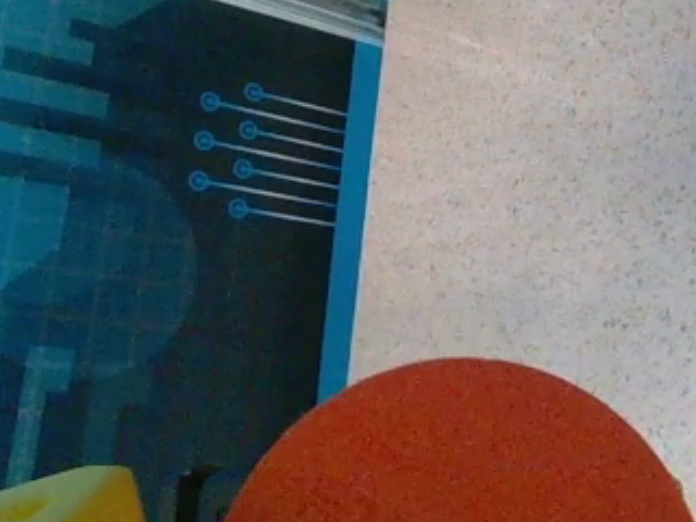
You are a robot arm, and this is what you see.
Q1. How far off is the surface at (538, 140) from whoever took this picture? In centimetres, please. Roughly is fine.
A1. The depth is 54 cm.

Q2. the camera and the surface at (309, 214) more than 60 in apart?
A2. no

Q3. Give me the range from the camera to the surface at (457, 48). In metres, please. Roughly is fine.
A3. That's 0.65 m.

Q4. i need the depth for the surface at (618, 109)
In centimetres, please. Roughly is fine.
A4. About 47 cm.

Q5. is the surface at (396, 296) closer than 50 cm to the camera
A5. no

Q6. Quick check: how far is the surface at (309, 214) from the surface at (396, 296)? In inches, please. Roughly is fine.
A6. Looks like 7 in.

